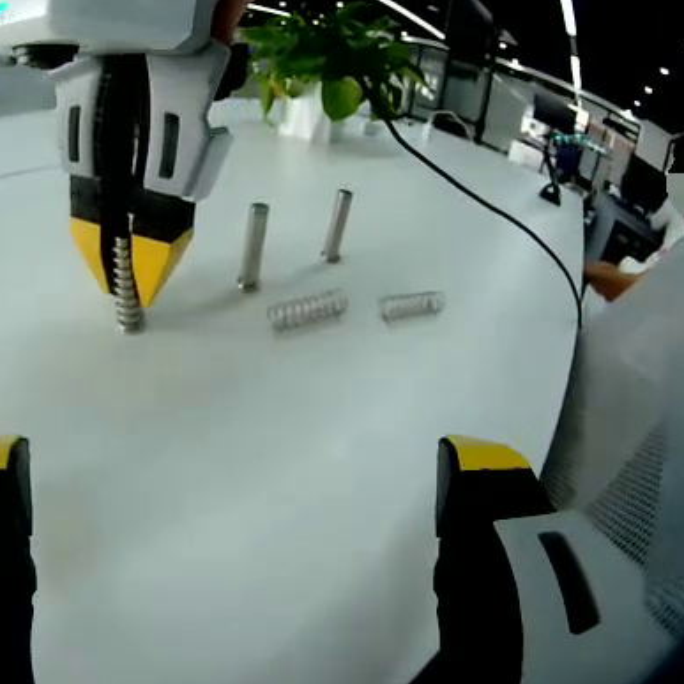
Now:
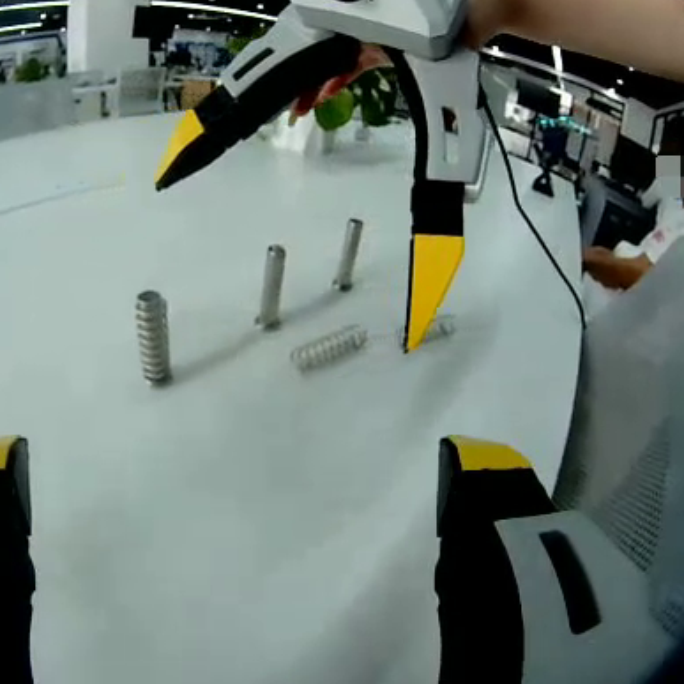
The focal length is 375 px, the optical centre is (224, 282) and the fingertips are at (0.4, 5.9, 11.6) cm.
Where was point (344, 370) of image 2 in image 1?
[324, 334]
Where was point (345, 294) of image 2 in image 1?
[332, 265]
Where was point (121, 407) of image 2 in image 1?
[102, 362]
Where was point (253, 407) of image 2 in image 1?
[225, 359]
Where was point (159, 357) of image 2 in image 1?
[135, 302]
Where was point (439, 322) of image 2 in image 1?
[426, 298]
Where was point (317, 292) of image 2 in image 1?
[304, 263]
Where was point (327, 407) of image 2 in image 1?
[306, 369]
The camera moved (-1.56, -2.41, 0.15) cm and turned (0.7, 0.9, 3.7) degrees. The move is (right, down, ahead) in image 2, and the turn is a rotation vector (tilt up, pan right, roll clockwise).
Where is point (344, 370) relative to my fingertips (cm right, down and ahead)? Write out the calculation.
Match in image 1: (324, 334)
Lens distortion: too large to triangulate
Estimated depth ≈ 21.9 cm
Right of the camera ≈ 7.5 cm
Down from the camera ≈ 5.4 cm
Offset = (right, down, depth) - fingertips = (7.5, 5.4, 21.9) - (0.4, 5.9, 11.6) = (7.1, -0.5, 10.3) cm
Between the fingers? no
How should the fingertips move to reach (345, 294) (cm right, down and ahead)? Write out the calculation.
Match in image 1: (332, 265)
Lens distortion: small
With the camera's turn undone = (332, 265) rotated by (-0.7, -0.9, -3.7) degrees = (324, 263)
Disparity in y = 263 - 294 = -31 px
Pixels from centre = 263 - 282 = -19 px
Depth = (focal length · move down - pixels from centre · move ahead) / disparity = (375 · (-2.41) - (-19) · 0.15) / (-31) = (-903.75 - (-2.85)) / (-31) = -900.9 / (-31) = 29.1 cm
Right of the camera ≈ 9.8 cm
Down from the camera ≈ 0.9 cm
Offset = (right, down, depth) - fingertips = (9.8, 0.9, 29.1) - (0.4, 5.9, 11.6) = (9.4, -5.0, 17.5) cm
Between the fingers? no
